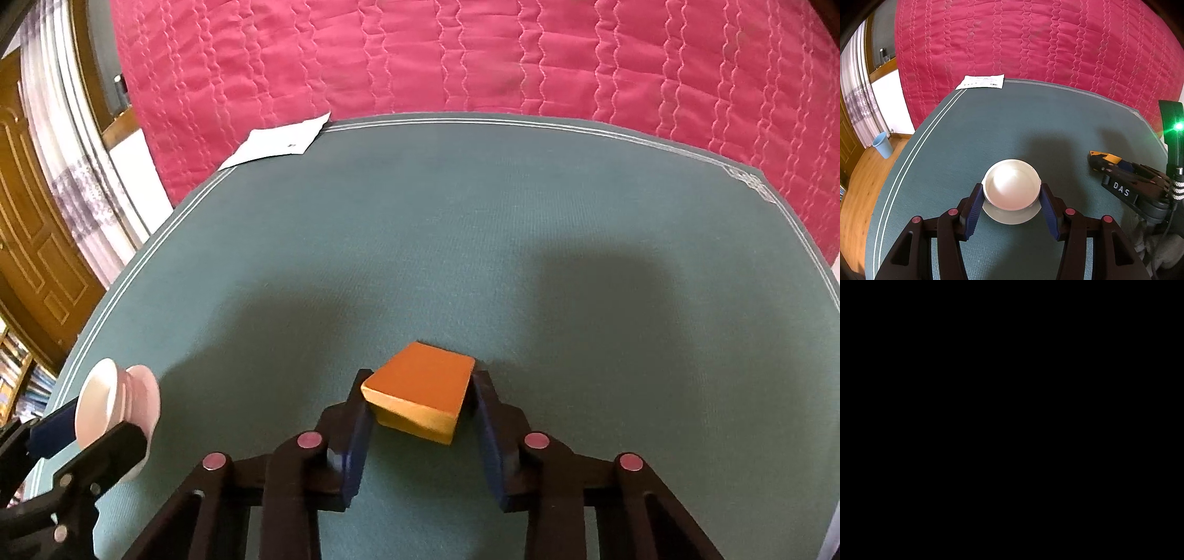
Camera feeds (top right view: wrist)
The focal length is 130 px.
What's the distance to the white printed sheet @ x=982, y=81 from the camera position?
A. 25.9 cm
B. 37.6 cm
B

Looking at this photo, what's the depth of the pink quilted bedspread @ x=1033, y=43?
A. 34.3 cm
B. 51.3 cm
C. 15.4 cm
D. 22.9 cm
A

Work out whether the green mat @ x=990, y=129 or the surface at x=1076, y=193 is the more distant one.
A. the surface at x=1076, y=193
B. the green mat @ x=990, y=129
B

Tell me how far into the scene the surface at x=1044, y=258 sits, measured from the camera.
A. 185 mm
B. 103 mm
B

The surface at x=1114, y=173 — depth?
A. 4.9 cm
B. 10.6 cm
B

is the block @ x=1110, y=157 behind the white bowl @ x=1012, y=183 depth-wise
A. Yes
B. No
A

